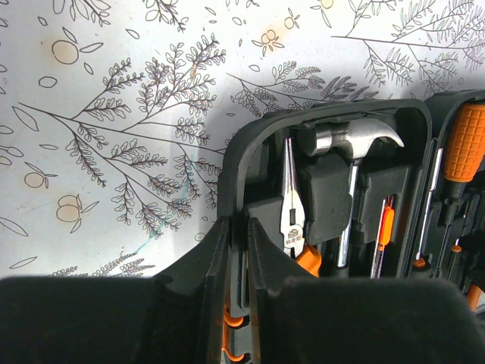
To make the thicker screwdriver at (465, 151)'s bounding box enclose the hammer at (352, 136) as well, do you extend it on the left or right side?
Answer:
left
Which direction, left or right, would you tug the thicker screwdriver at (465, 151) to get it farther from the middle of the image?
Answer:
right
